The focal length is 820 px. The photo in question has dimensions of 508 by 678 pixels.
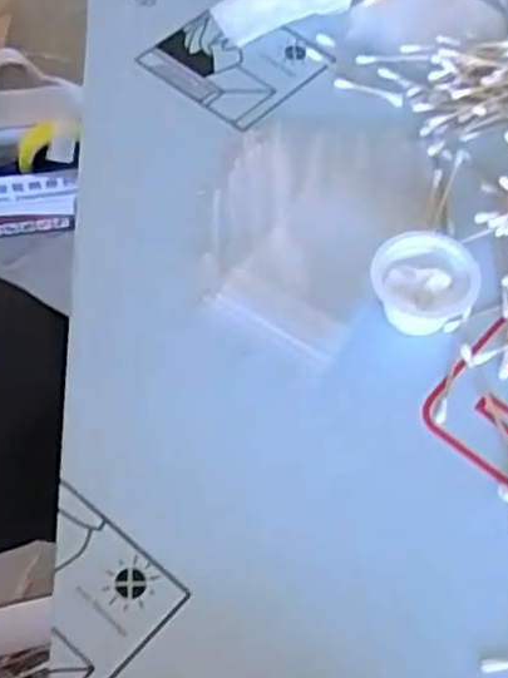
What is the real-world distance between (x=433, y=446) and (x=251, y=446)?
89mm

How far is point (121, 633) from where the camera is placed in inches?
13.56

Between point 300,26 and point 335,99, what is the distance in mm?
69

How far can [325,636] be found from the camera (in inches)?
13.93

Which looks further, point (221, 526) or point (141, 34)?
point (141, 34)

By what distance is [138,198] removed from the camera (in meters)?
0.474

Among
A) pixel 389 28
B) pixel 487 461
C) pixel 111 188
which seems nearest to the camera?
pixel 487 461

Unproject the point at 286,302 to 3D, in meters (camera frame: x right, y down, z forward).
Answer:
(0.017, -0.019, 0.431)

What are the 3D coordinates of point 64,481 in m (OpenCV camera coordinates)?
(-0.088, 0.067, 0.382)

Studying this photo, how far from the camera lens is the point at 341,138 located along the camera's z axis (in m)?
0.496

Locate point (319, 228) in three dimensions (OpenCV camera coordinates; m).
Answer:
(0.036, -0.060, 0.456)

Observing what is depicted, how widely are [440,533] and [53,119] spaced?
2.504 ft

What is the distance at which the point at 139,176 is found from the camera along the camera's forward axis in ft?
1.589

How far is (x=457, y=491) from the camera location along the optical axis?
38.3 cm

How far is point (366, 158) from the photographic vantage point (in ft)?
1.607

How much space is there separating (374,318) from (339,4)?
0.231 metres

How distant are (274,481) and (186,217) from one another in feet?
0.524

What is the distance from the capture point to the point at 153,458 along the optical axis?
39.8cm

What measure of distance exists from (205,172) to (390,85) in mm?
139

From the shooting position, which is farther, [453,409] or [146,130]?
[146,130]

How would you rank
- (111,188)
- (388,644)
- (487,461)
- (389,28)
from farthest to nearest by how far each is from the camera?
(389,28), (111,188), (487,461), (388,644)

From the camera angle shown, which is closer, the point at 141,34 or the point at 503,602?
the point at 503,602

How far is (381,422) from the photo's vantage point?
0.402 meters
